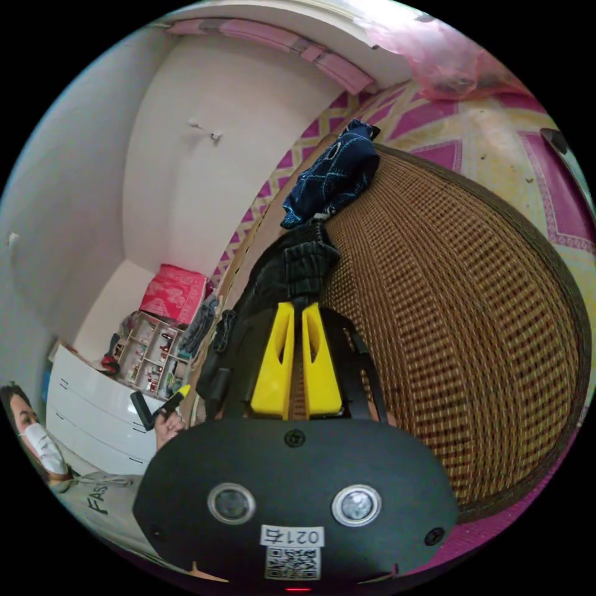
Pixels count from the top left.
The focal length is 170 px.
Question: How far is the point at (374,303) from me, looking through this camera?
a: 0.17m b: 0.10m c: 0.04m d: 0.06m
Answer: a

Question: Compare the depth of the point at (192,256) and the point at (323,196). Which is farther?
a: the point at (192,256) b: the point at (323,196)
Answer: a

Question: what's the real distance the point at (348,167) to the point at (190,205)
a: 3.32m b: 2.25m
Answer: b

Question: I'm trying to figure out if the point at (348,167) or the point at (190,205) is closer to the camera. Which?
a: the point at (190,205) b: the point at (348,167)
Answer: b

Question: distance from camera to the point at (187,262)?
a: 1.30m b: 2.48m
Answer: b

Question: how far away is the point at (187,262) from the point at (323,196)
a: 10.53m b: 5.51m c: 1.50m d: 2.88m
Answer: d

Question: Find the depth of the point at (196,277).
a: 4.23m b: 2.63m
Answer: b

